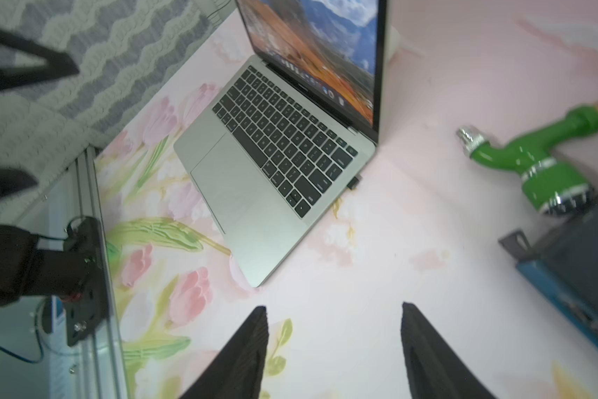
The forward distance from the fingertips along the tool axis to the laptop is 257 millimetres.
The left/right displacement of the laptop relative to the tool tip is 82 millimetres left.
